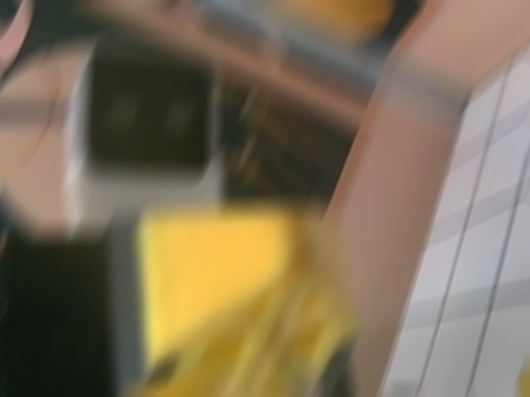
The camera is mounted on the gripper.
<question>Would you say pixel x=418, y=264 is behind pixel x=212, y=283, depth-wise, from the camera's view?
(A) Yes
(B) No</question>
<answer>(A)</answer>
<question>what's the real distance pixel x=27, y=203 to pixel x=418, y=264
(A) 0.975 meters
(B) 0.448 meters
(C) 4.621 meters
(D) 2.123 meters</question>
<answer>(B)</answer>
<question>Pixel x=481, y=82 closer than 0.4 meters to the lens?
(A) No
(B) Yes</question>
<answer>(A)</answer>
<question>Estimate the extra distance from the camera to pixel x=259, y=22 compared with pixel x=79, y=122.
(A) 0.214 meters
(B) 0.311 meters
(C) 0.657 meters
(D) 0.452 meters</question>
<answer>(C)</answer>
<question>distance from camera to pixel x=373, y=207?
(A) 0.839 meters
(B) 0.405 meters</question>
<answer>(A)</answer>
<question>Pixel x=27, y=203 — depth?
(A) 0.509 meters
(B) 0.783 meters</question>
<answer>(B)</answer>
